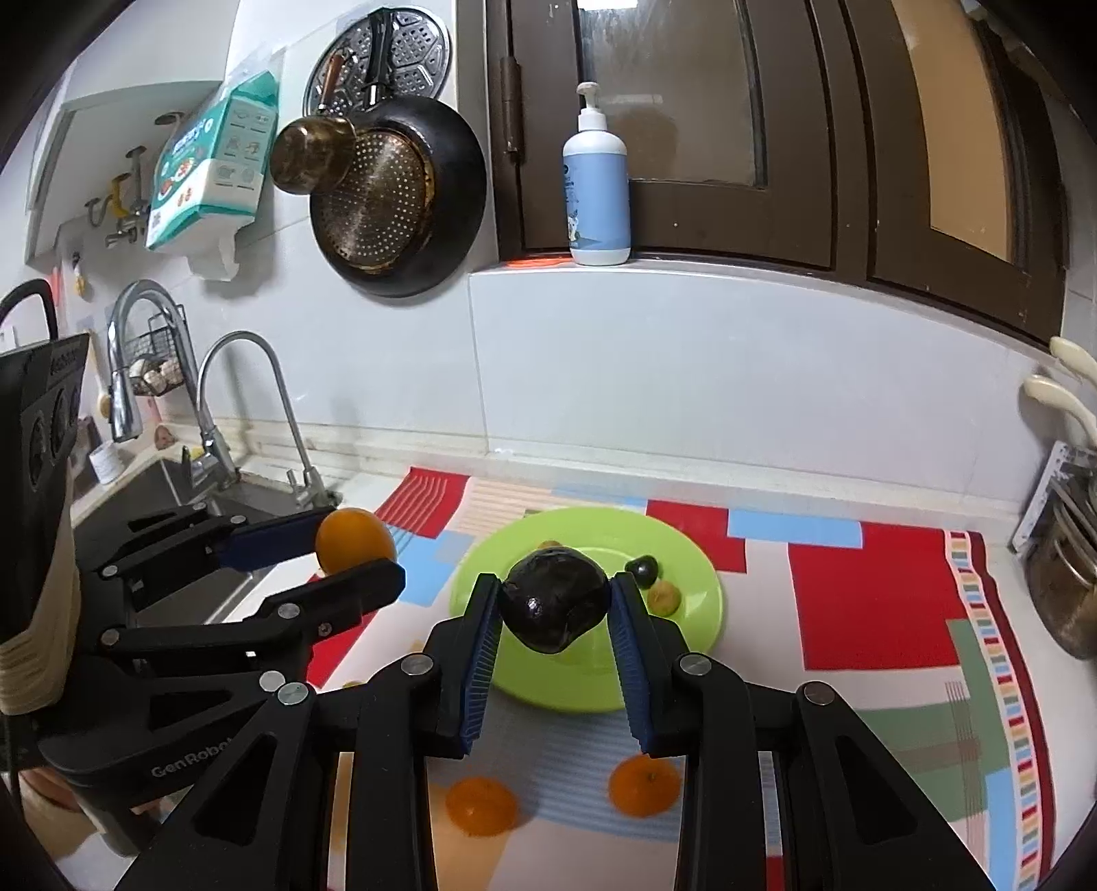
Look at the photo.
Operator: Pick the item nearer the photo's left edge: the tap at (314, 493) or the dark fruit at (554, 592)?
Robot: The tap
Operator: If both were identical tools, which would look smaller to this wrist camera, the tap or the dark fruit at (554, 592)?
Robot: The tap
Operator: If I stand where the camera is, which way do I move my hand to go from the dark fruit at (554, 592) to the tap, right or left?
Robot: Left
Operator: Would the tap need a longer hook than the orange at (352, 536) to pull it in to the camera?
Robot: Yes
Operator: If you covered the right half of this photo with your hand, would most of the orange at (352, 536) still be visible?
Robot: Yes
